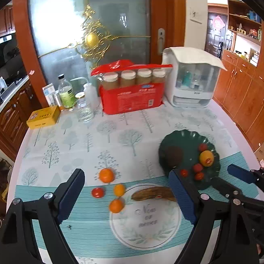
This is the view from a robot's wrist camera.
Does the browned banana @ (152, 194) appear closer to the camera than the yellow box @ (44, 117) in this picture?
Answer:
Yes.
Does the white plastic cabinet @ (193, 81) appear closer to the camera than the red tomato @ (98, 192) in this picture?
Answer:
No.
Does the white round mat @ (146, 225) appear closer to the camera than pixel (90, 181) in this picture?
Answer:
Yes.
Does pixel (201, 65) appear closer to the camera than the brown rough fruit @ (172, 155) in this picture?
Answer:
No.
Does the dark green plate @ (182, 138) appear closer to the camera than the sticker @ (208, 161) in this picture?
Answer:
No.
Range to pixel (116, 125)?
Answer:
Pixel (116, 125) sits about 52.2 cm away.
